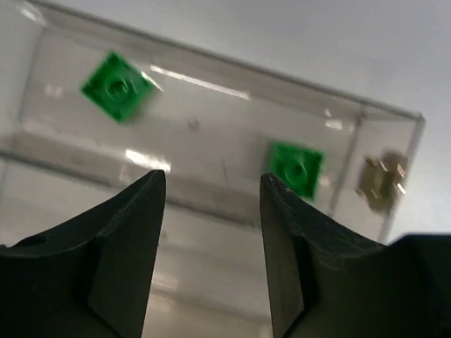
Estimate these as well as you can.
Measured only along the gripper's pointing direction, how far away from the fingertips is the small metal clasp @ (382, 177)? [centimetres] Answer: 2.6 centimetres more.
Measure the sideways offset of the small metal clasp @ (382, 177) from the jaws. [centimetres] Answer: 9.7 centimetres right.
